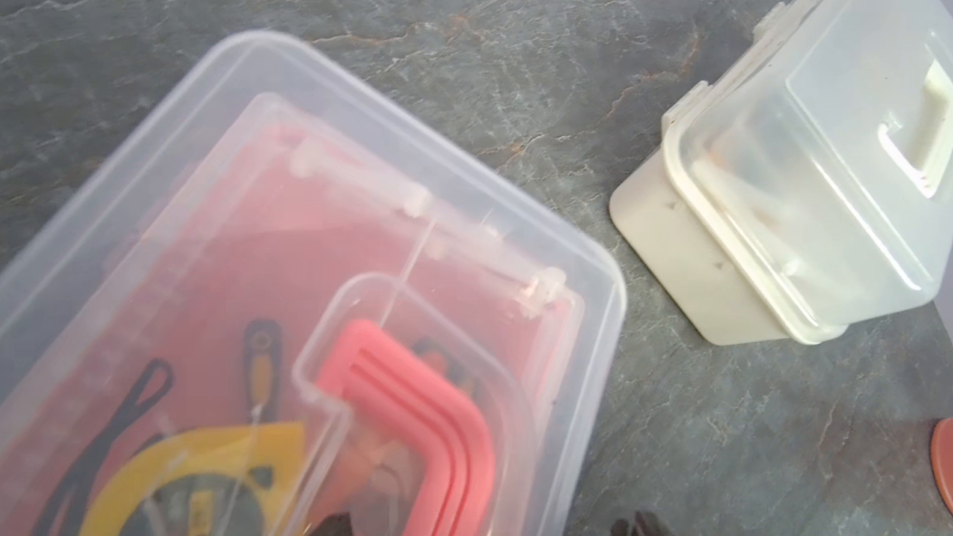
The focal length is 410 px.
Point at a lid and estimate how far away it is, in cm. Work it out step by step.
Position in the image: (831, 157)
Edge pixels: (771, 57), (950, 244)
Apparent span = sqrt((950 - 771)^2 + (244 - 57)^2) = 259 px
Actual span: about 13.4 cm
Distance from the camera = focal length * actual span / apparent span = 410 * 13.4 / 259 = 21.2 cm
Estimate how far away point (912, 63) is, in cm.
24.8
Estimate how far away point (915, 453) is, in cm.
37.3
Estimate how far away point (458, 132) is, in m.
0.274
